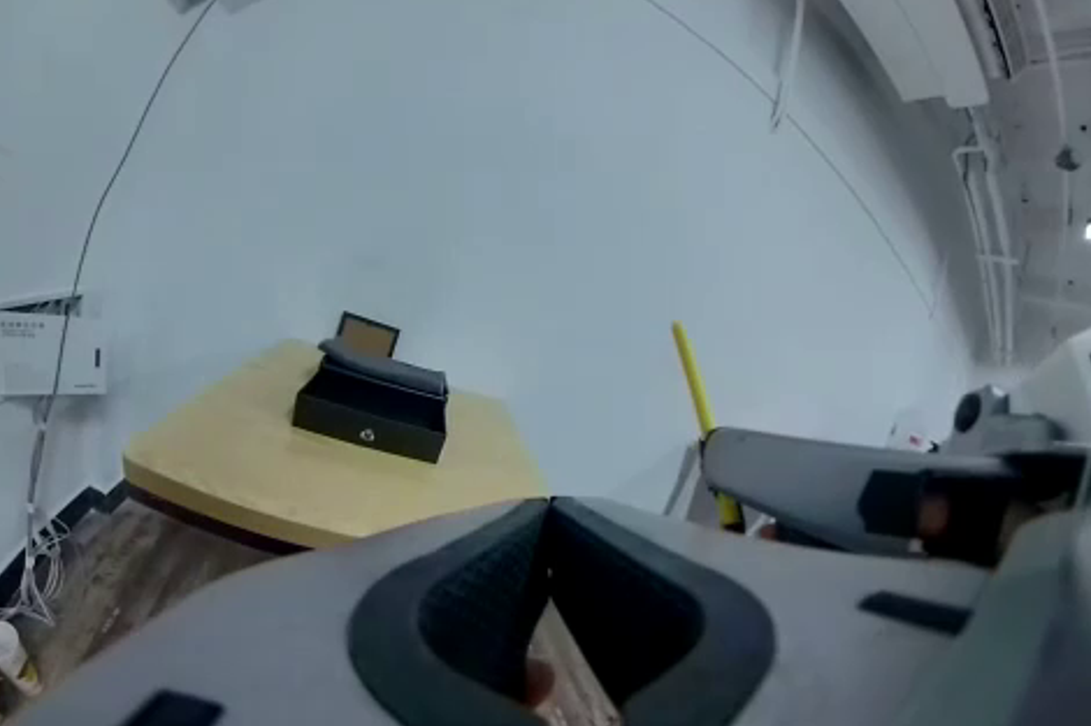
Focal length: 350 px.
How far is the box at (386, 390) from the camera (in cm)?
63.7
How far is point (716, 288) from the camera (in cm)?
117.6
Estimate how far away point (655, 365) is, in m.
1.142
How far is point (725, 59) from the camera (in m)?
1.064
